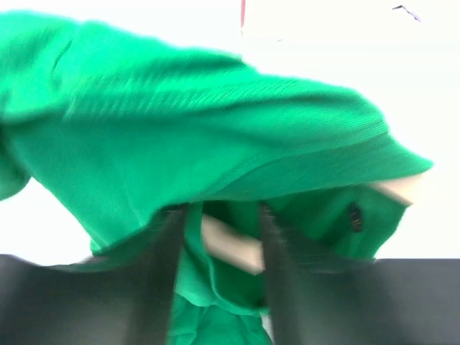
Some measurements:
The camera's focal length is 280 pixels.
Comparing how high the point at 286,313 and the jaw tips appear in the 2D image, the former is lower.
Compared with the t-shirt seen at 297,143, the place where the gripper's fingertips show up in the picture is lower.
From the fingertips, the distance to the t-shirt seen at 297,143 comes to 70 mm.
